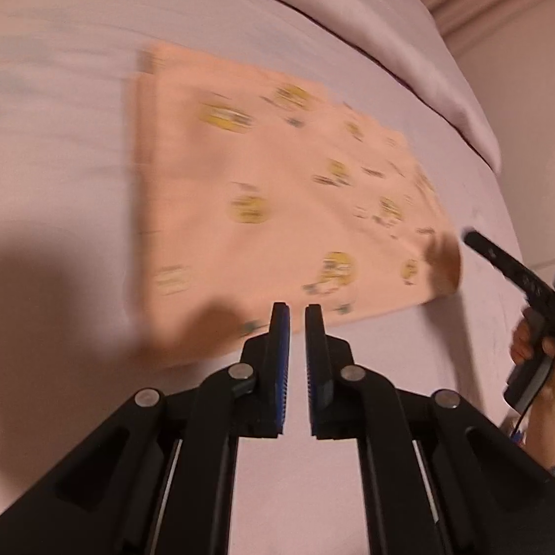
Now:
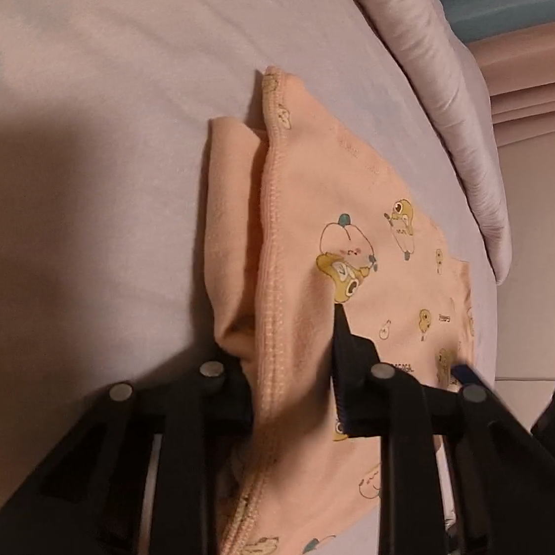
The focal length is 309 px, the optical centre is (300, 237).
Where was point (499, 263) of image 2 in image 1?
[483, 149]
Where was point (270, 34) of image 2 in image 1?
[161, 28]
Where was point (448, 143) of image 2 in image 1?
[367, 51]
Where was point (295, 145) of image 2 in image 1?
[182, 74]
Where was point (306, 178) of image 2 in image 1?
[194, 87]
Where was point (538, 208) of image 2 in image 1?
[516, 94]
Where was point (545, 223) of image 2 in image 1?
[528, 106]
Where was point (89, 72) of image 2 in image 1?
[70, 78]
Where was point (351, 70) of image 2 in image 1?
[233, 26]
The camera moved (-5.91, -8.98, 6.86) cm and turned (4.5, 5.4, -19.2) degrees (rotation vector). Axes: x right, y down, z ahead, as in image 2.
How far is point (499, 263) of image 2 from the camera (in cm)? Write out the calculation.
Same point in image 1: (483, 149)
Lens distortion: too large to triangulate
Estimated depth ≈ 74.8 cm
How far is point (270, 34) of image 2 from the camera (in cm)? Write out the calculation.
Same point in image 1: (161, 28)
Lens distortion: too large to triangulate
Estimated depth ≈ 13.5 cm
